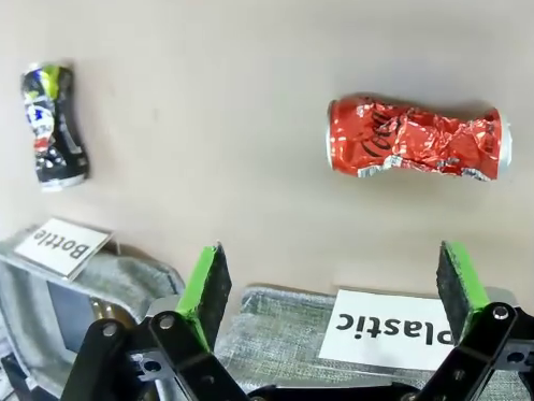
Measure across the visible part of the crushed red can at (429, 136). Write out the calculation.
True size ≈ 12.2 cm
Opposite edges: (327, 134), (510, 139)
Apparent size = √((510 - 327)² + (139 - 134)²) = 183 px
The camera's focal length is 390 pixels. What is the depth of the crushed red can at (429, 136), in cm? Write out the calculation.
Depth = focal length × true size / apparent size = 390 × 12.2 / 183 = 26.0 cm
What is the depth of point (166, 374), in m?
0.087
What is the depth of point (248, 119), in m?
0.324
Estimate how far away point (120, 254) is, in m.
0.389
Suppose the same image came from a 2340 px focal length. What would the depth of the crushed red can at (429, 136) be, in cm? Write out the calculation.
Depth = focal length × true size / apparent size = 2340 × 12.2 / 183 = 156.0 cm
